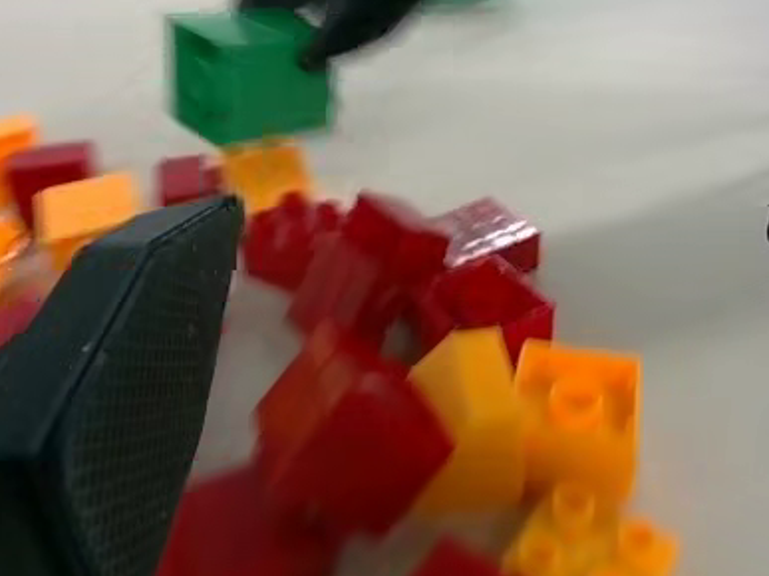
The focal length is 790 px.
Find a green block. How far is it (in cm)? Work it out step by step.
Location: (239, 84)
Edge pixels: (170, 82), (327, 73)
Apparent span = sqrt((327 - 170)**2 + (82 - 73)**2) = 157 px
Real span ~ 5.2 cm
Distance from the camera = focal length * real span / apparent span = 790 * 5.2 / 157 = 26.2 cm
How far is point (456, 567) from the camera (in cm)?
16.0
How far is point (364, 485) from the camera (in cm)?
16.9
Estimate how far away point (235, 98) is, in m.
0.247
